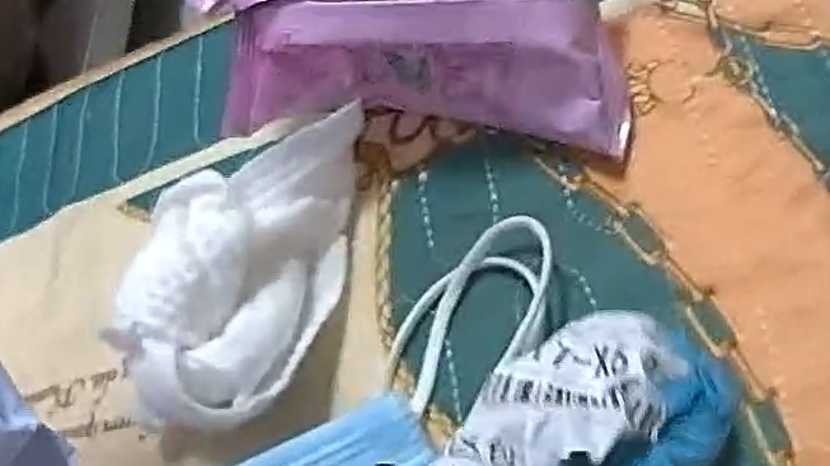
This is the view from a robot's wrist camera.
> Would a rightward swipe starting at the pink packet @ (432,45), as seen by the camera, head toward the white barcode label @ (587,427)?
yes
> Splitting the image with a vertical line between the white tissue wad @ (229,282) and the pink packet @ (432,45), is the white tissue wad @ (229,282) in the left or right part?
left
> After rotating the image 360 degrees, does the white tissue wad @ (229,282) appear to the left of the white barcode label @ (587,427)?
yes
